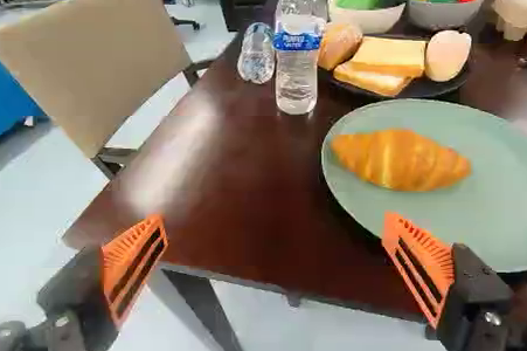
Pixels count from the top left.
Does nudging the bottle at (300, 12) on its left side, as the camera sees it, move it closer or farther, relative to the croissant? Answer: closer
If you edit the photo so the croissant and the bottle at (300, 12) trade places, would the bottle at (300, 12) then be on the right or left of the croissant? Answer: right
